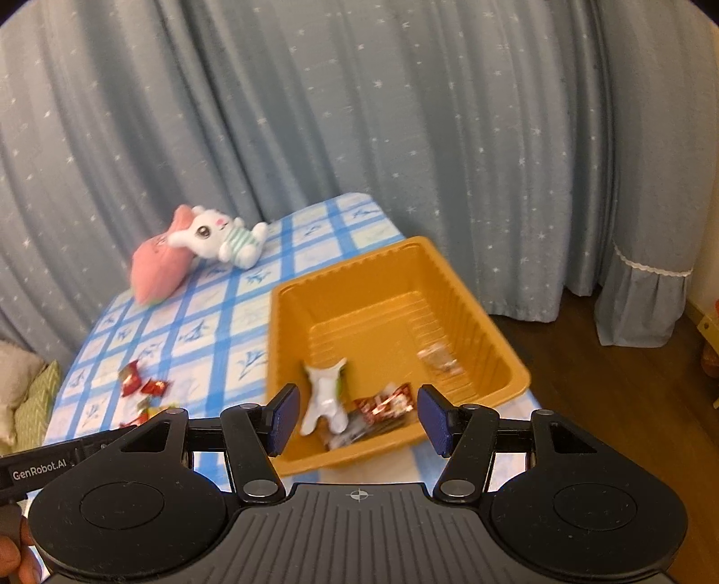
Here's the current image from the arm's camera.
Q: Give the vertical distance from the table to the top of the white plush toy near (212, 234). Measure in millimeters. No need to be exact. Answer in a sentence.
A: Measured up from the table, the highest point of the white plush toy near (212, 234) is at 127 millimetres.
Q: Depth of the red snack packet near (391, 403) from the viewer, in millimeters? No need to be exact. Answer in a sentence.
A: The range from the camera to the red snack packet near (391, 403) is 283 millimetres.
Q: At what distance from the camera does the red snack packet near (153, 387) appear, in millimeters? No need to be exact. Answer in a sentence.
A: Looking through the camera, the red snack packet near (153, 387) is about 429 millimetres away.
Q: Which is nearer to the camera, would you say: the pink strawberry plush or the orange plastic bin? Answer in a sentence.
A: Of the orange plastic bin and the pink strawberry plush, the one nearer the lens is the orange plastic bin.
